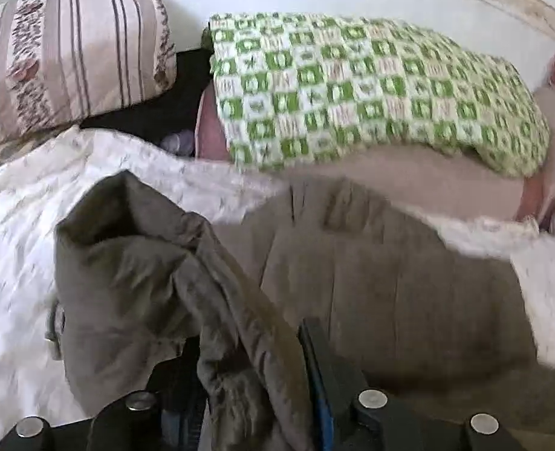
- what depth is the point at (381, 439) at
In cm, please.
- 6.5 cm.
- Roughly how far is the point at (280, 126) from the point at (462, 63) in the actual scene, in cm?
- 38.9 cm.
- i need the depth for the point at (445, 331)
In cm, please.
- 32.7 cm.
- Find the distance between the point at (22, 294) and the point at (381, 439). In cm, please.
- 44.4 cm.
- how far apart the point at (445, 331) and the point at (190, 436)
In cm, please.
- 31.8 cm.
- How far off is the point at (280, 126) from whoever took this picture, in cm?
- 59.9 cm.
